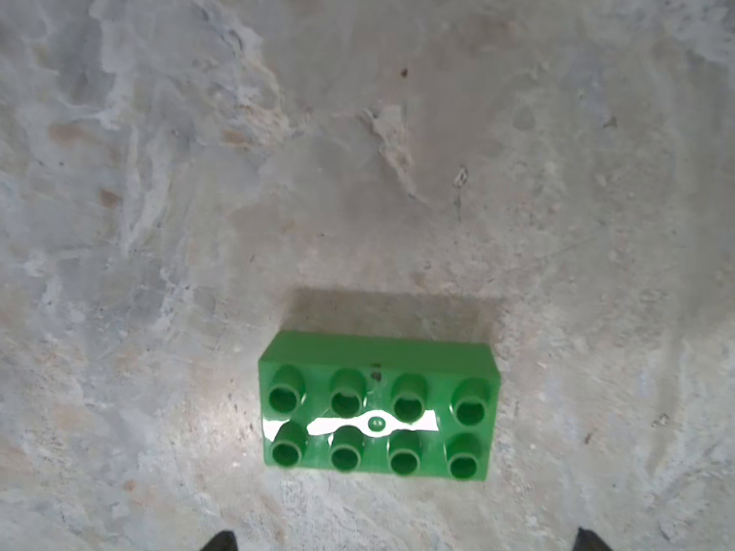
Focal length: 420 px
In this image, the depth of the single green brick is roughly 114 mm.
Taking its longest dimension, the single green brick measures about 63 mm.
